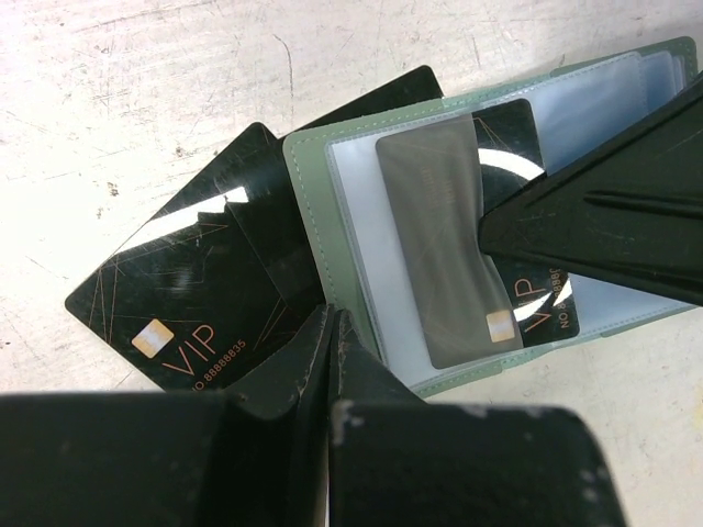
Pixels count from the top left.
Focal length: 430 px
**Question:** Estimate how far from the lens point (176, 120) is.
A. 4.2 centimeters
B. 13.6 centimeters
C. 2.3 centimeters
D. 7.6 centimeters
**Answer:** B. 13.6 centimeters

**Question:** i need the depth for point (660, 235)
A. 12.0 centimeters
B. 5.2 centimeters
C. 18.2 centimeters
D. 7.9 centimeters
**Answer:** A. 12.0 centimeters

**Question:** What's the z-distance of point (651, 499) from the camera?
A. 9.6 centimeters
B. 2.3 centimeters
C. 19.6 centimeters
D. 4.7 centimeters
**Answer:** C. 19.6 centimeters

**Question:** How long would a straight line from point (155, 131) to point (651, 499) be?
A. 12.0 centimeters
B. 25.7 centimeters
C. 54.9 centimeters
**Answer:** B. 25.7 centimeters

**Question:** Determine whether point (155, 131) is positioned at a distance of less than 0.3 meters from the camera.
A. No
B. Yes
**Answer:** B. Yes

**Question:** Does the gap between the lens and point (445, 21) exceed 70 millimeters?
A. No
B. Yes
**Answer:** B. Yes

